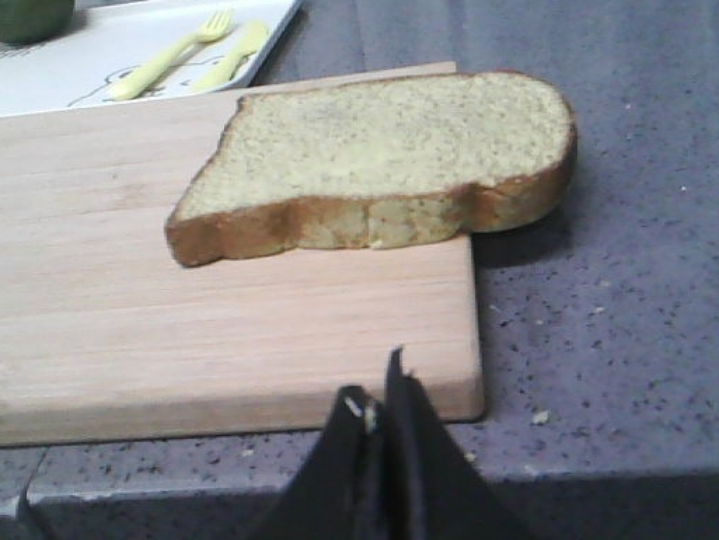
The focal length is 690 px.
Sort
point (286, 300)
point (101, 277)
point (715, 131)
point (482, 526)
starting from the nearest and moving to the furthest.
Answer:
point (482, 526)
point (286, 300)
point (101, 277)
point (715, 131)

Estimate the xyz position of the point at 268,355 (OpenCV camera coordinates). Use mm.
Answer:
(-26, 24, 199)

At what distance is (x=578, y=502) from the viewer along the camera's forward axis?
172 millimetres

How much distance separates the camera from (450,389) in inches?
7.19

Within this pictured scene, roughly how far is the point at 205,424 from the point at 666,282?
14.9 cm

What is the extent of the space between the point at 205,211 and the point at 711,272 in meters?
0.168

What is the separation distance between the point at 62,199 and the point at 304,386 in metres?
0.177

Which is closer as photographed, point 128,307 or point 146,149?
point 128,307

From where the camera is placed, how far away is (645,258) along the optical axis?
0.233 metres

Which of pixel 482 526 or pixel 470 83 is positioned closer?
pixel 482 526

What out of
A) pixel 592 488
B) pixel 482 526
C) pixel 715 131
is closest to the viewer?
pixel 482 526

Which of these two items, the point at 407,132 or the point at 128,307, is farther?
the point at 407,132

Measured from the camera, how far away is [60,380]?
0.205 meters

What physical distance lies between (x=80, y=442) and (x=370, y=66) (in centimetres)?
30.8

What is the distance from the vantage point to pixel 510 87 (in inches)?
11.30

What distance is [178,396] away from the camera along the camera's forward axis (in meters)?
0.193

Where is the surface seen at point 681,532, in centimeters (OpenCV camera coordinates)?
(8.0, 6.5, 17.4)

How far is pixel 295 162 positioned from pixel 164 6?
0.448 metres

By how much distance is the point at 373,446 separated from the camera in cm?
9.3

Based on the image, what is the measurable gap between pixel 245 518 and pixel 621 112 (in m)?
0.251

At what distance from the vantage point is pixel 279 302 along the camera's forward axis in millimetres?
220

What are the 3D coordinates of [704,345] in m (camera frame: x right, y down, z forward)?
(0.097, 0.021, 0.196)

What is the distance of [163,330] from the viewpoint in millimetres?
217
